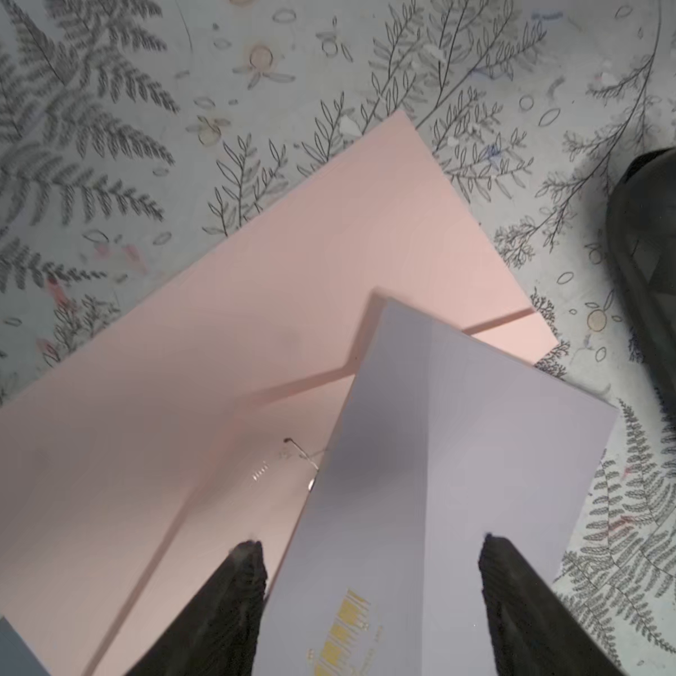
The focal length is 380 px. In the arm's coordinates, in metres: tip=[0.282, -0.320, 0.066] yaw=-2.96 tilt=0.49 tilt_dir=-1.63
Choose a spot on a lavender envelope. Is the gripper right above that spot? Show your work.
Lavender envelope: at (467, 447)
Spot straight below the gripper: (351, 486)
Error right in the picture ≈ 0.047 m
Error up in the picture ≈ 0.011 m
Picture right, in the arm's axes = (cos(yaw), sin(yaw)) = (cos(-2.96), sin(-2.96)) = (-0.984, -0.181)
Picture up, in the arm's axes = (-sin(yaw), cos(yaw)) = (0.181, -0.984)
Move = error right × picture right + error up × picture up = 0.047 × (-0.984, -0.181) + 0.011 × (0.181, -0.984) = (-0.044, -0.019) m
Goal = tip + move = (0.282, -0.320) + (-0.044, -0.019) = (0.238, -0.339) m
Distance to move = √((-0.044)² + (-0.019)²) = 0.048 m
Lined up (within 0.02 m)? 0.048 ≥ 0.02, so no
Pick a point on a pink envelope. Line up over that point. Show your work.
Pink envelope: at (91, 501)
Spot straight below the gripper: (351, 486)
Error right in the picture ≈ -0.093 m
Error up in the picture ≈ -0.004 m
Picture right, in the arm's axes = (cos(yaw), sin(yaw)) = (cos(-2.96), sin(-2.96)) = (-0.984, -0.181)
Picture up, in the arm's axes = (-sin(yaw), cos(yaw)) = (0.181, -0.984)
Move = error right × picture right + error up × picture up = -0.093 × (-0.984, -0.181) + (-0.004) × (0.181, -0.984) = (0.091, 0.021) m
Goal = tip + move = (0.282, -0.320) + (0.091, 0.021) = (0.373, -0.299) m
Distance to move = √(0.091² + 0.021²) = 0.093 m
Lined up before the move (within 0.02 m)? 0.093 ≥ 0.02, so no
